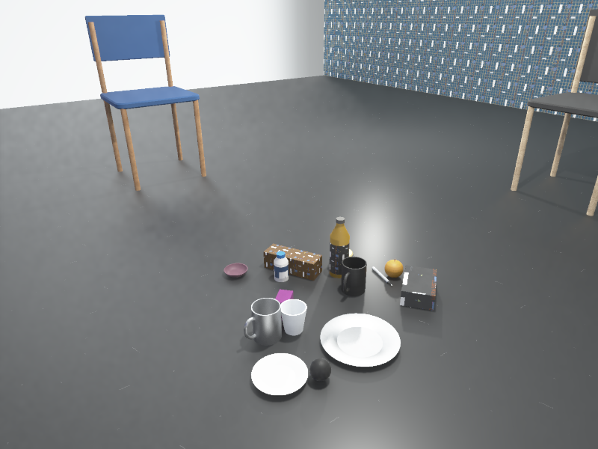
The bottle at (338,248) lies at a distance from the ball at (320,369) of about 0.51m.
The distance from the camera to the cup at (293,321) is 1.26m.
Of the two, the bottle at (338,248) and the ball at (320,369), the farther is the bottle.
